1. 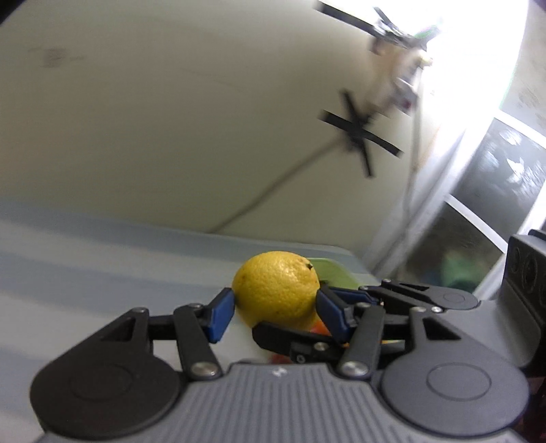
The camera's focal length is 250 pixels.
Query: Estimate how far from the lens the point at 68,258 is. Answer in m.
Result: Somewhere near 0.225 m.
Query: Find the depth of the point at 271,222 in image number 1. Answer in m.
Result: Looks like 0.484 m.
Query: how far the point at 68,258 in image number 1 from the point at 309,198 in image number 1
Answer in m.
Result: I'd say 0.418 m.
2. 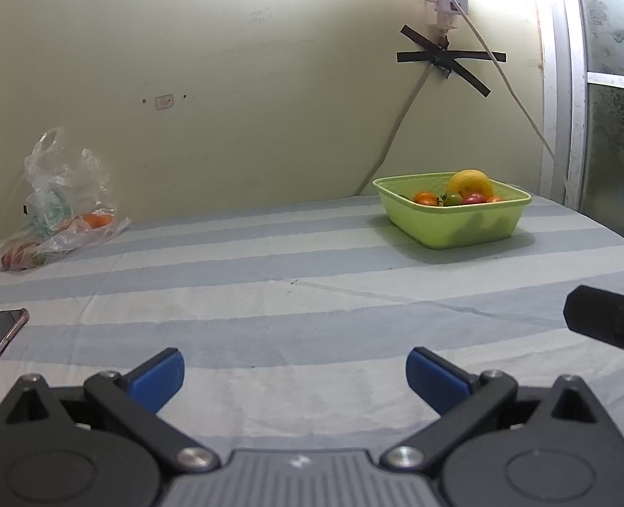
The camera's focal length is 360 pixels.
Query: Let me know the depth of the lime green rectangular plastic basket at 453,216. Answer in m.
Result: I'd estimate 0.360 m.
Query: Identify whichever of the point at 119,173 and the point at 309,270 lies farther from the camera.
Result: The point at 119,173 is the farther one.
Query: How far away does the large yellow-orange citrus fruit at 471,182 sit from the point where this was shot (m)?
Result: The camera is 0.438 m from the large yellow-orange citrus fruit at 471,182.
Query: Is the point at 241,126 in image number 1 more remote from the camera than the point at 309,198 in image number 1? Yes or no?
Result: no
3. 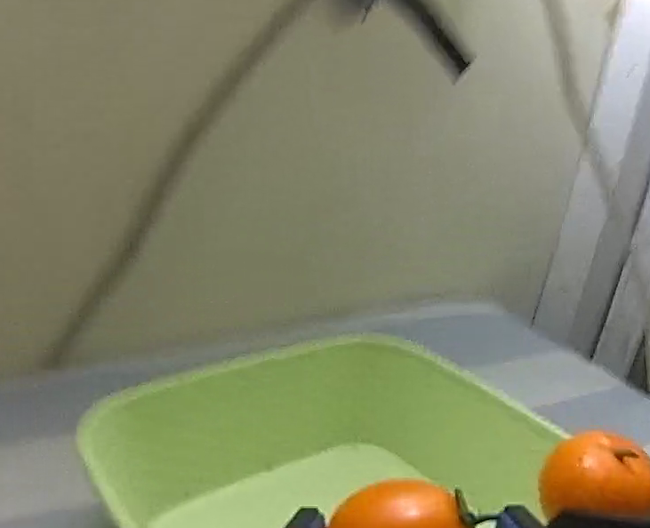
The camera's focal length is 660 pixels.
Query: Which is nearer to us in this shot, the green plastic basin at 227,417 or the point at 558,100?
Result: It's the green plastic basin at 227,417.
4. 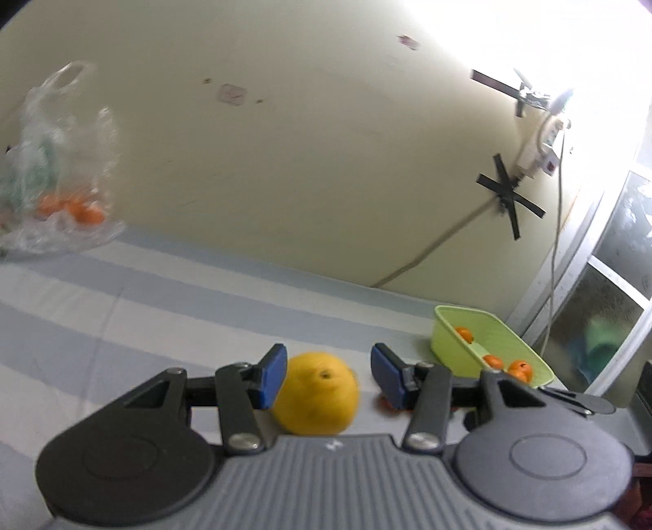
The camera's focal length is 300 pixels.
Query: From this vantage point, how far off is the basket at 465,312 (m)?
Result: The camera is 0.443 m from the basket at 465,312.
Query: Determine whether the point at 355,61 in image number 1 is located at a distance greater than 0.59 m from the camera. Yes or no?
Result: no
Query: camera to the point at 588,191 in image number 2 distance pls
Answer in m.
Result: It's roughly 0.587 m from the lens.
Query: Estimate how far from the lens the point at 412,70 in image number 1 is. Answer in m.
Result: Maybe 0.330 m.
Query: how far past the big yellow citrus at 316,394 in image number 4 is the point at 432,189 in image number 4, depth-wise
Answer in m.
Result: Around 0.285 m deeper.
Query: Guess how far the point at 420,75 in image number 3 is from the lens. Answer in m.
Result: Roughly 0.450 m.
